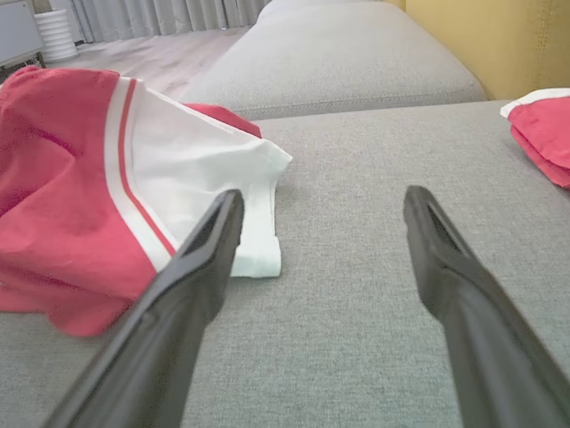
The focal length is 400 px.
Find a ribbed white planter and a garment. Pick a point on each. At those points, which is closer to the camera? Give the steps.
Ribbed white planter: at (53, 22), depth ≈ 292.1 cm
Garment: at (89, 170), depth ≈ 24.5 cm
Comparison: 24.5 < 292.1
Closer: garment
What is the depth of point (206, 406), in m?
0.185
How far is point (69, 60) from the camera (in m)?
3.047
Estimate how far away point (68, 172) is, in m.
0.230
